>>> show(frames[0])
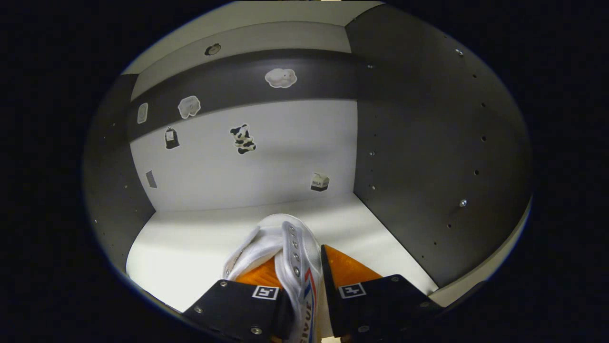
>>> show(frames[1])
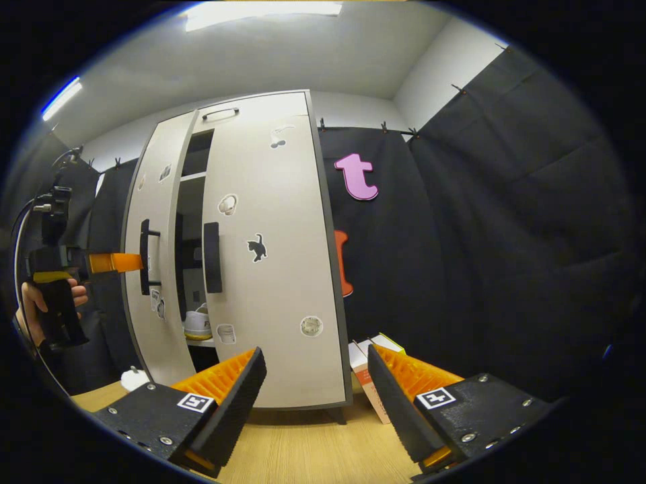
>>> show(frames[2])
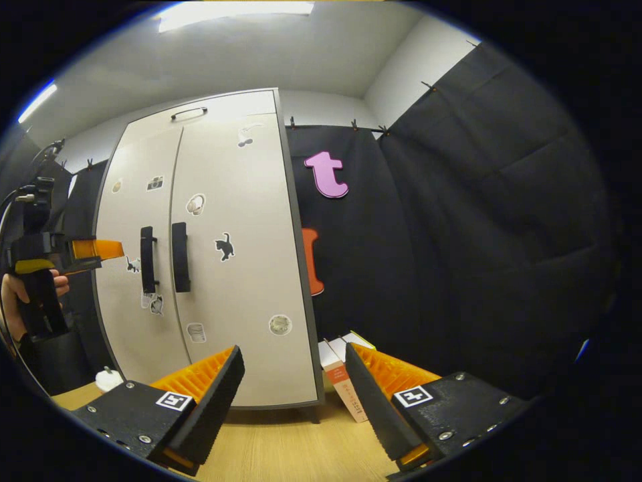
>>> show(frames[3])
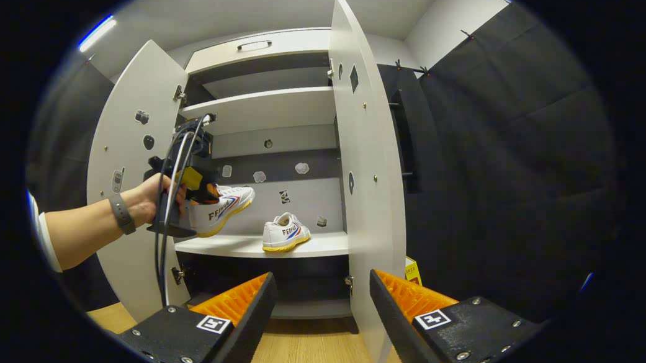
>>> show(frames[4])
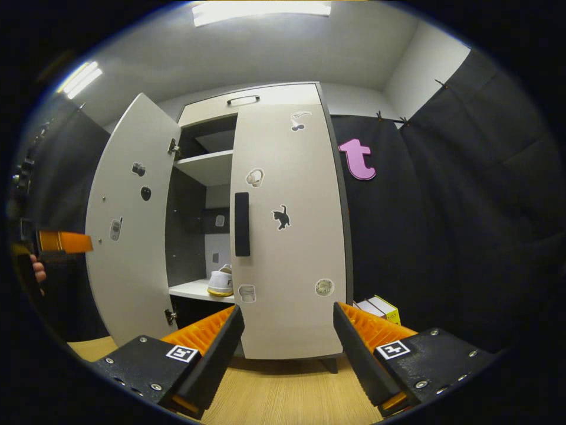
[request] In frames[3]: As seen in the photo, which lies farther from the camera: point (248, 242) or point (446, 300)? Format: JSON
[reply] {"value": "point (248, 242)"}
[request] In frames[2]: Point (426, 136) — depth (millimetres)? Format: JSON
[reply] {"value_mm": 789}
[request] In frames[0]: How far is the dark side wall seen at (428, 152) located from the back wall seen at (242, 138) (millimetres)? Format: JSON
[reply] {"value_mm": 259}
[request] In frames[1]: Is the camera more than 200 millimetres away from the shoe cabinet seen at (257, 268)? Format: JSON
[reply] {"value": true}
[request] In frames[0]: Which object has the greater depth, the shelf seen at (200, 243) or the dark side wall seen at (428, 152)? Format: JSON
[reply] {"value": "shelf"}
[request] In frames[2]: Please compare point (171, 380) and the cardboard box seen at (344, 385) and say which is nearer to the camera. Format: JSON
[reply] {"value": "point (171, 380)"}
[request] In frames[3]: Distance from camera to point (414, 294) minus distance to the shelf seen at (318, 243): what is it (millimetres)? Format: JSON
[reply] {"value_mm": -420}
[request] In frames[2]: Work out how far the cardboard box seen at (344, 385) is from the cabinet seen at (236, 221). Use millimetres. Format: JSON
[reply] {"value_mm": 469}
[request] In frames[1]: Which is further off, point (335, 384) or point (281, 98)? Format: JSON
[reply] {"value": "point (281, 98)"}
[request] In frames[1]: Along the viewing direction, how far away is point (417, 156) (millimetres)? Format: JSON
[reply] {"value_mm": 1043}
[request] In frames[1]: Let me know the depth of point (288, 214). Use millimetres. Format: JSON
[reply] {"value_mm": 421}
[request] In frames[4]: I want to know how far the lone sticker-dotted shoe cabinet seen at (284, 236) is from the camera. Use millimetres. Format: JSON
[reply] {"value_mm": 412}
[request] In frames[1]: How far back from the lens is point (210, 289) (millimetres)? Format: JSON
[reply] {"value_mm": 343}
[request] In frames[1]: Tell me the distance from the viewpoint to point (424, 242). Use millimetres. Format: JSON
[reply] {"value_mm": 884}
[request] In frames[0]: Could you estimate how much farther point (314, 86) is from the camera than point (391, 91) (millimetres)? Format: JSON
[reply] {"value_mm": 71}
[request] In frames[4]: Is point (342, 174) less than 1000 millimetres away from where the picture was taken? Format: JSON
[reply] {"value": true}
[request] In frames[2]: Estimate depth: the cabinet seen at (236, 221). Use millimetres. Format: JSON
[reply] {"value_mm": 392}
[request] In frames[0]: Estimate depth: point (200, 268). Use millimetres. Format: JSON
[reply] {"value_mm": 136}
